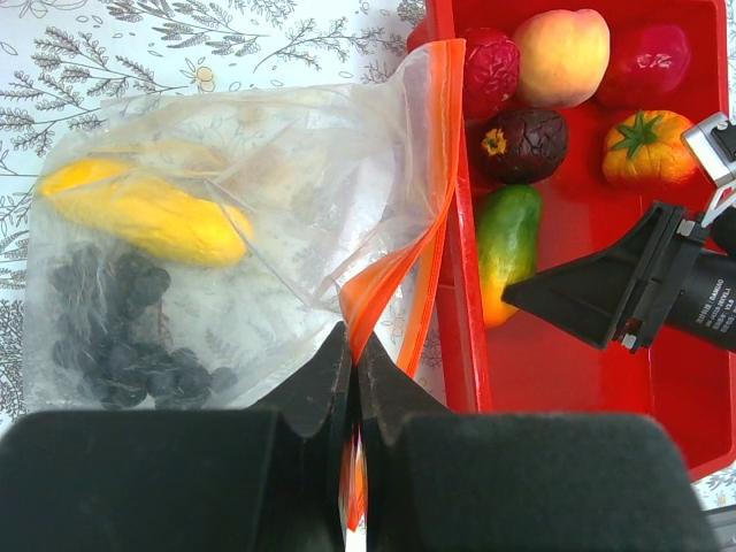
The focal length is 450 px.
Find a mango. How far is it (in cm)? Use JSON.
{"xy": [110, 196], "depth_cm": 27.3}
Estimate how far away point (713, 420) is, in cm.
43.3
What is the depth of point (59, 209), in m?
0.28
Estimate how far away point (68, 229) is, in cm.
29.1
